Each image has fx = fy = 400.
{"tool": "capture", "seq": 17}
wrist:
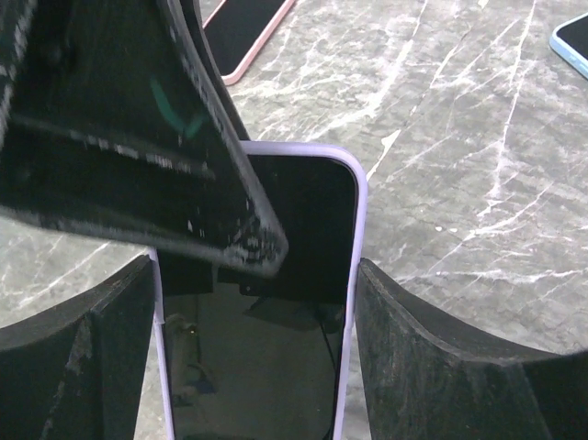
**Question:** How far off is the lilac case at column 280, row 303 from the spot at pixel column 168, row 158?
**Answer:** 6.9 cm.

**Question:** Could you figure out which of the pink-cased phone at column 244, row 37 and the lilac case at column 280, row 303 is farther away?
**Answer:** The pink-cased phone.

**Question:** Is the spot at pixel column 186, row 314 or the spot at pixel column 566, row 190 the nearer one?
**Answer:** The spot at pixel column 186, row 314.

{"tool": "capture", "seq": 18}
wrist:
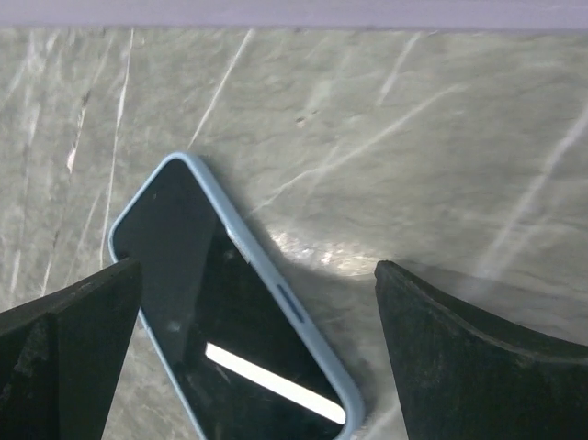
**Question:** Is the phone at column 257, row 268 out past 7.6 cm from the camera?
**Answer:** Yes.

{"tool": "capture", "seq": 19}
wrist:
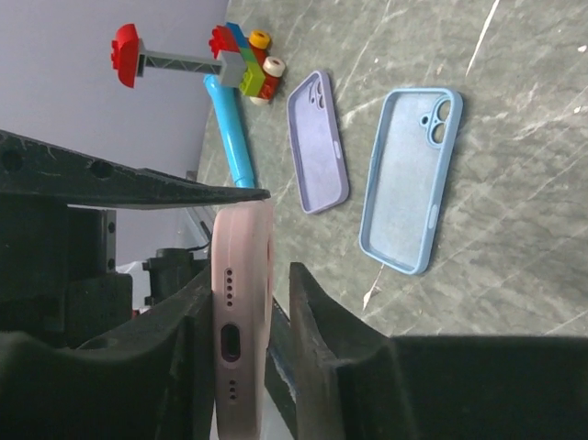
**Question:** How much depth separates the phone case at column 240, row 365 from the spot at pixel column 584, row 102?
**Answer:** 13.5 cm.

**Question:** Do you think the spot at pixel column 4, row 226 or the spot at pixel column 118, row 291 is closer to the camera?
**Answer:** The spot at pixel column 4, row 226.

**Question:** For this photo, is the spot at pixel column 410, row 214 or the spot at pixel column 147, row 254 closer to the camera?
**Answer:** The spot at pixel column 410, row 214.

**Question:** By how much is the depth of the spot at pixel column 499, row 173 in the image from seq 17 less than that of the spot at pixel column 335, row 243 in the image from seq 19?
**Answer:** 11.0 cm.

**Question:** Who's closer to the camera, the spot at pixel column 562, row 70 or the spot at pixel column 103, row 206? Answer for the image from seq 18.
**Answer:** The spot at pixel column 562, row 70.

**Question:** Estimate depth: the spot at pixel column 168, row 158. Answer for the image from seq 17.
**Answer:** 10.5 cm.

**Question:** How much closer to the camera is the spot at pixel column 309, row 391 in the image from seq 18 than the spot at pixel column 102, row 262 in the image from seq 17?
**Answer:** 18.6 cm.

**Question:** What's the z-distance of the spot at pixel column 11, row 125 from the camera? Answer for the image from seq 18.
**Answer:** 30.1 cm.

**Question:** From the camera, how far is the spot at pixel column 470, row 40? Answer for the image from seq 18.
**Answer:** 14.7 cm.

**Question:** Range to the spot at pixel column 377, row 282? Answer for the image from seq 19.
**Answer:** 38.3 cm.

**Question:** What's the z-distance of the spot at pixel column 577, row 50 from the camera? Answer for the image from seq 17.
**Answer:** 35.2 cm.

